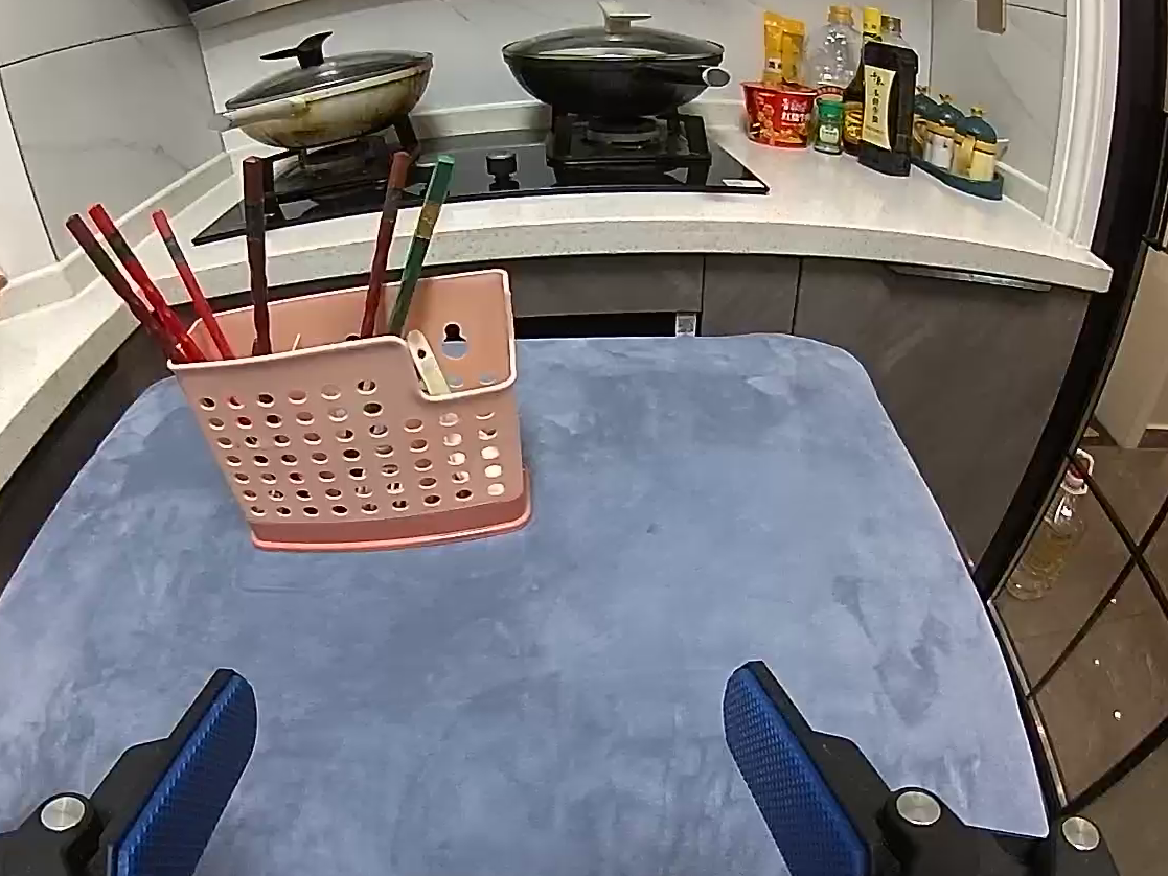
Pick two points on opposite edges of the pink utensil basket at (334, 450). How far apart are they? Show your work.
True size ≈ 15.8 cm
Edges: (335, 291), (370, 549)
Size in the image = √((370 − 335)² + (549 − 291)²) = 260 px
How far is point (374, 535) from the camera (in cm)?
39.6
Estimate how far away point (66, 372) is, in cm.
56.3
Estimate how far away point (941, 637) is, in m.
0.298
